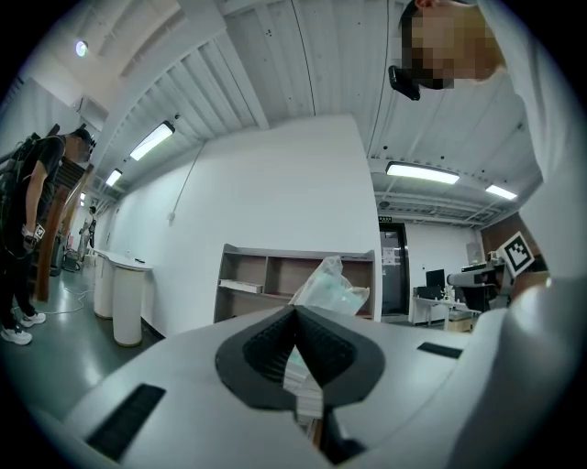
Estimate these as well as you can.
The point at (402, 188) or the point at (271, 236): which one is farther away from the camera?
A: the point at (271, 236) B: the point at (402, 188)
B
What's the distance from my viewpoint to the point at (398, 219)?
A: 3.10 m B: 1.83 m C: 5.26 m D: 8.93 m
A
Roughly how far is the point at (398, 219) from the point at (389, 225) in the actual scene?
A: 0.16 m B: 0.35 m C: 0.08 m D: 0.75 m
B
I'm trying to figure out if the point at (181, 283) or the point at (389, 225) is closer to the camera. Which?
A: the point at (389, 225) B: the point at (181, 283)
B
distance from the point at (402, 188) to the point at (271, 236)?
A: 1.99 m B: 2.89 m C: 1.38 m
B
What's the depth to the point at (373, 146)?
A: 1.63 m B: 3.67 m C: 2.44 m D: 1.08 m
A
